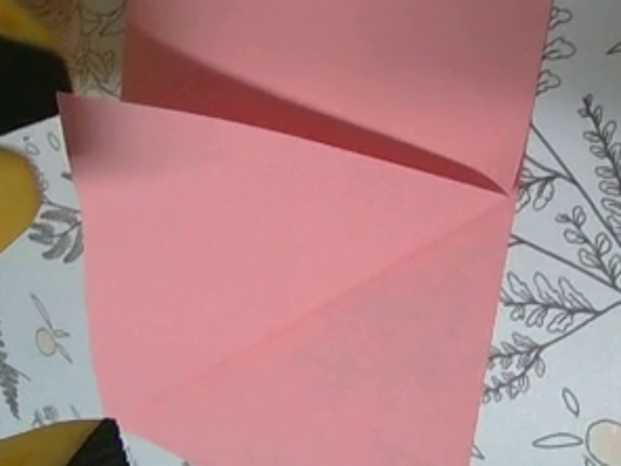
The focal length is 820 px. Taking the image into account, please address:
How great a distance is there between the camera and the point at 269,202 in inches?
6.56

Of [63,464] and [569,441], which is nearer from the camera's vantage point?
[63,464]

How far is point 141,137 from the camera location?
0.606 ft

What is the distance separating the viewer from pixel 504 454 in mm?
151

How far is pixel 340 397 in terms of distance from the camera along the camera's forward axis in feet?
0.568

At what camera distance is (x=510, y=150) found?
0.135m

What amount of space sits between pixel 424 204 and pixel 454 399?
3.7 centimetres

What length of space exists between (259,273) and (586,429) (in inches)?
2.84

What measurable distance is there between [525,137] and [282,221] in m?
0.055

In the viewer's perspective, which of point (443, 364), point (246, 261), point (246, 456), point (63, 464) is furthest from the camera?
point (246, 456)

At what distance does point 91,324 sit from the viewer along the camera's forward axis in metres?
0.221

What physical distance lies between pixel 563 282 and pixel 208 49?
8.9cm

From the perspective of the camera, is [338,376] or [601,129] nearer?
[601,129]

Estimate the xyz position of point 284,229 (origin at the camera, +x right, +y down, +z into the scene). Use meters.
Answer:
(-0.005, -0.001, 0.167)

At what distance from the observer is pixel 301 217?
0.163 metres

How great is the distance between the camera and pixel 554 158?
0.429 ft

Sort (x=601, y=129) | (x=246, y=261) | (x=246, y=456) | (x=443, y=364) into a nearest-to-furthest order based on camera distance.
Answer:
(x=601, y=129) → (x=443, y=364) → (x=246, y=261) → (x=246, y=456)

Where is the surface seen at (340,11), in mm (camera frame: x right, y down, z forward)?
(6, -42, 151)

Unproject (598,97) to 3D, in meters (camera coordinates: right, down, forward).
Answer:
(0.045, -0.021, 0.124)

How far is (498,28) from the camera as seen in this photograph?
13.2 cm

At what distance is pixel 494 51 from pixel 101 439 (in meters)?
0.084

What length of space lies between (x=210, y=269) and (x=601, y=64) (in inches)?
3.75

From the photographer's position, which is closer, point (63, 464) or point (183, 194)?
point (63, 464)
